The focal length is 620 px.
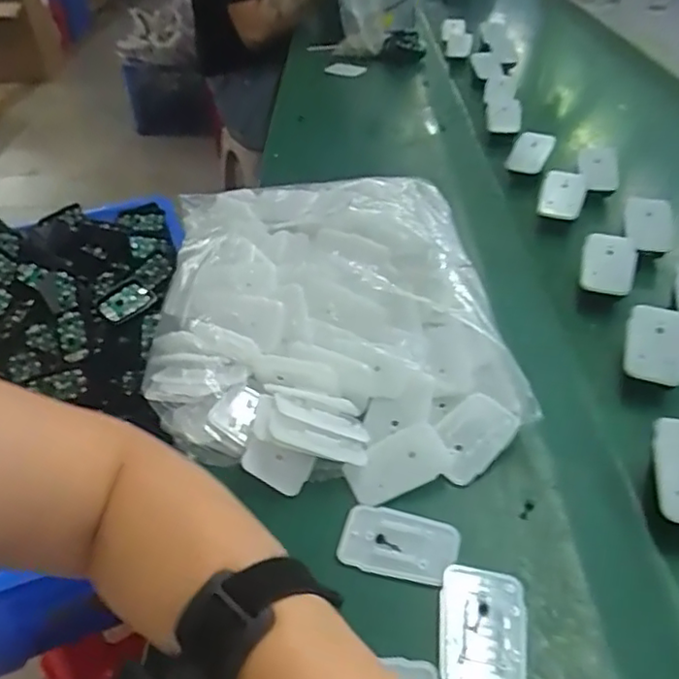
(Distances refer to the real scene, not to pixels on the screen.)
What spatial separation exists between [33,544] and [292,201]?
369 millimetres

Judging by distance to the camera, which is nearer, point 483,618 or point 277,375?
point 483,618

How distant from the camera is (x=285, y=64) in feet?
3.54

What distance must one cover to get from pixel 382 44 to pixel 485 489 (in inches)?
31.47

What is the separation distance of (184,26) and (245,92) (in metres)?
0.90

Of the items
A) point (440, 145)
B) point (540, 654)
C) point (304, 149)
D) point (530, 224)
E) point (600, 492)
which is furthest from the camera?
point (304, 149)

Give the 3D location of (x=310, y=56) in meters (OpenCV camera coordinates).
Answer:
(-0.048, -0.471, 1.027)

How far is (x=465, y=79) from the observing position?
96.3cm

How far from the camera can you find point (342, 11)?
105.9cm

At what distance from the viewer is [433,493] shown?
1.328 feet

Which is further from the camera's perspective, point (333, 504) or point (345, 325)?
point (345, 325)

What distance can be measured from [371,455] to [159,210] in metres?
0.61

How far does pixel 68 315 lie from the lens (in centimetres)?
72.7

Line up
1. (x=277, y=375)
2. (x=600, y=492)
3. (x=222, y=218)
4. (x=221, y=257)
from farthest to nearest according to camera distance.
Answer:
1. (x=222, y=218)
2. (x=221, y=257)
3. (x=277, y=375)
4. (x=600, y=492)

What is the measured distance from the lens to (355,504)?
0.40m

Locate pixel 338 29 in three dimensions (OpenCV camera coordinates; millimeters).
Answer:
(-3, -547, 1087)

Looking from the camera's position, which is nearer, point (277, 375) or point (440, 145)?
point (277, 375)

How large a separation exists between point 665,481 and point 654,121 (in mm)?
653

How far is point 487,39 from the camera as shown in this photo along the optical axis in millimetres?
926

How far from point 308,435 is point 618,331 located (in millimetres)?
284

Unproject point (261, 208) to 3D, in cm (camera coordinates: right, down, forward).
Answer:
(-7.3, -12.3, 57.7)

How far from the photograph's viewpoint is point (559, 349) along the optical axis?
21.45 inches

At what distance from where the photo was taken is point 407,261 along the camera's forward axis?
500mm
